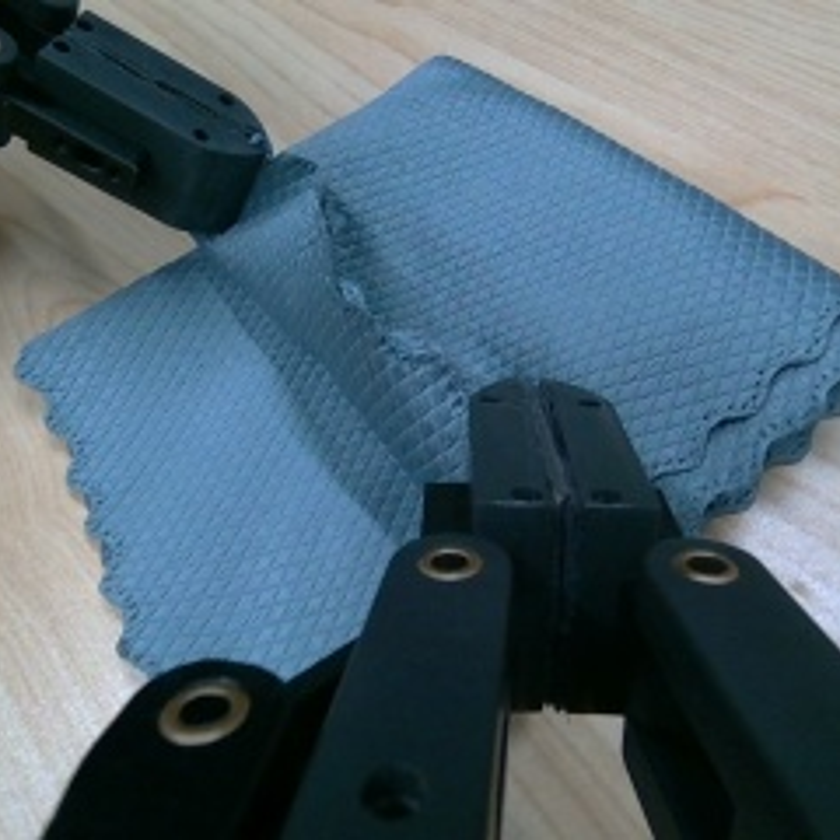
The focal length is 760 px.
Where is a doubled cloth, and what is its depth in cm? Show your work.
Location: (460, 253)
Edge pixels: (70, 479), (755, 224)
Apparent size = √((755 − 70)² + (479 − 224)²) = 731 px
True size ≈ 13.1 cm
Distance = focal length × true size / apparent size = 760 × 13.1 / 731 = 13.6 cm
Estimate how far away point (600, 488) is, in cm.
7.5
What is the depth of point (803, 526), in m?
0.123
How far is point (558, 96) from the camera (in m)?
0.192
